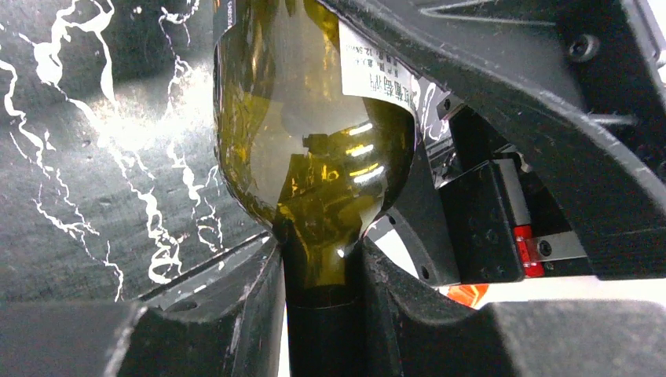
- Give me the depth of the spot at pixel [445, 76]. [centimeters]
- Somewhere near 9.2 cm.
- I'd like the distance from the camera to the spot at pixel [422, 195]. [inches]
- Close to 6.6 in.
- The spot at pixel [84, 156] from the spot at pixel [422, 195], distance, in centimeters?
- Somewhere around 20.6 cm.
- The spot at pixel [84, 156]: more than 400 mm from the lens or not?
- no
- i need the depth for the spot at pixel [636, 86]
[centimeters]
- 8.3 cm or so.
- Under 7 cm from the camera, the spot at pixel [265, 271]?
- no
